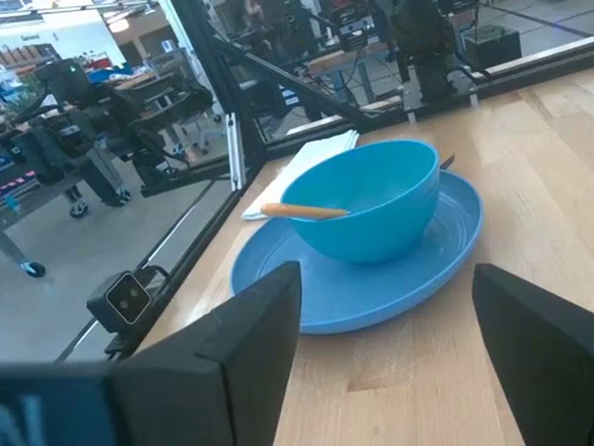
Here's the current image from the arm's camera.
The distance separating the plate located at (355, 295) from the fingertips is 24.2 cm.
